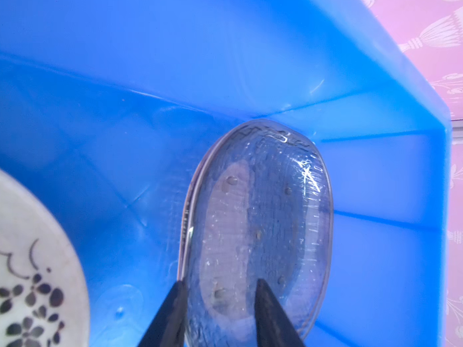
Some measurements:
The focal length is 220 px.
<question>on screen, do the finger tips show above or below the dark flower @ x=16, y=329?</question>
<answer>Above.</answer>
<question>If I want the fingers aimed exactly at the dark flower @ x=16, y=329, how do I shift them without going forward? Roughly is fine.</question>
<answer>Left by 8 cm, down by 0 cm.</answer>
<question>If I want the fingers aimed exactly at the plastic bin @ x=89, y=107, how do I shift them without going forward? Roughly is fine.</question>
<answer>Left by 6 cm, up by 6 cm.</answer>
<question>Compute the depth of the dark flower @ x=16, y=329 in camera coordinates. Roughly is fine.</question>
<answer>About 8 cm.</answer>
